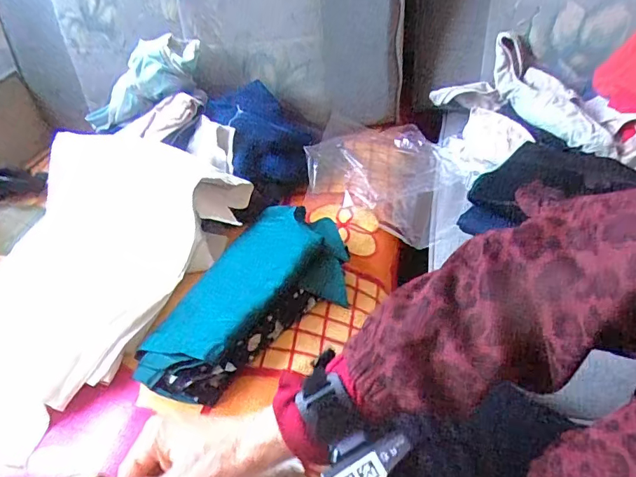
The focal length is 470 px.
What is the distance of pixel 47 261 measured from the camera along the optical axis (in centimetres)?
68.2

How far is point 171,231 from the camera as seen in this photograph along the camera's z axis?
67.0 cm

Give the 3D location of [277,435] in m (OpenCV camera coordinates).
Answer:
(-0.029, 0.138, 0.329)

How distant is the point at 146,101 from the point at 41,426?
56.0 centimetres

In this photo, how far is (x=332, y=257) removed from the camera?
0.611 metres

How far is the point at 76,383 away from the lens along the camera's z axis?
50.8cm

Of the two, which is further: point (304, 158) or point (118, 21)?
point (118, 21)

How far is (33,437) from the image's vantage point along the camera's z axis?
0.490 meters

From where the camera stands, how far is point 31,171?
0.906 metres

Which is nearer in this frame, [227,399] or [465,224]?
[227,399]

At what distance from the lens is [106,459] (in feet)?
1.544

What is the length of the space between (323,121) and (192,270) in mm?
430

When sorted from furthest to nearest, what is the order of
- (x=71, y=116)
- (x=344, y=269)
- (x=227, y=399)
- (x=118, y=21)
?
(x=71, y=116) → (x=118, y=21) → (x=344, y=269) → (x=227, y=399)

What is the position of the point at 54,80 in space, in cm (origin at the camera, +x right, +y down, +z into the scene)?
(-54.5, -32.7, 97.2)

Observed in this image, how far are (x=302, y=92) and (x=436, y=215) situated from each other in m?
0.365

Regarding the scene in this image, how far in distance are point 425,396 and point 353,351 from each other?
0.057m

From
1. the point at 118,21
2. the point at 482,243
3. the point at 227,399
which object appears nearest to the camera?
the point at 482,243

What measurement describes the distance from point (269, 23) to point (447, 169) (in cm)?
40.7

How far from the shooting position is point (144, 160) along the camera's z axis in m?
0.744

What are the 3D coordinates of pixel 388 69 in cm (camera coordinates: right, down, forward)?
(13.6, -32.5, 90.4)

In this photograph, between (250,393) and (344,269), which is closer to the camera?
(250,393)

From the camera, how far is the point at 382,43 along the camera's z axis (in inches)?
32.68

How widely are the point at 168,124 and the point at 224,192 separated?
0.545 ft
